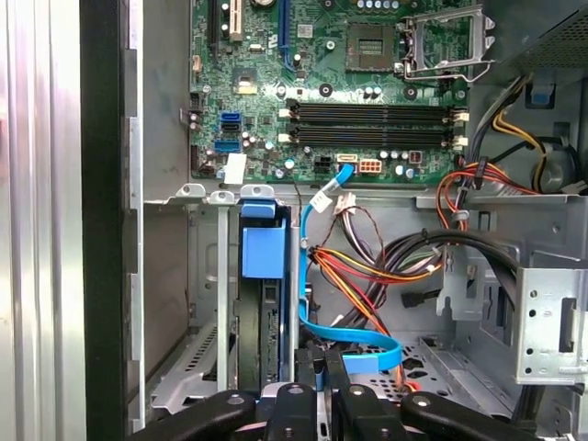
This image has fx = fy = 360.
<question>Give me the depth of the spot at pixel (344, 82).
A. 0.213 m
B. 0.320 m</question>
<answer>B.</answer>
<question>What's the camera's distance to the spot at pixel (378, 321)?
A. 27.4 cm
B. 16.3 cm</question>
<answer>A.</answer>
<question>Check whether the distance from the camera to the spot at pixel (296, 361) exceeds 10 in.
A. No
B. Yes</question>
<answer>A.</answer>
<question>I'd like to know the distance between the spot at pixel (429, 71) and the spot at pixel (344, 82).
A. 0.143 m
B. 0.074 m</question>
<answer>B.</answer>
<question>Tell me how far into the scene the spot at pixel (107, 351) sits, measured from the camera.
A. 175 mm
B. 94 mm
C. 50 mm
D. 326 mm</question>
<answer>A.</answer>
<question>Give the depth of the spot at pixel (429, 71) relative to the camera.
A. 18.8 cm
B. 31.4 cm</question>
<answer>B.</answer>
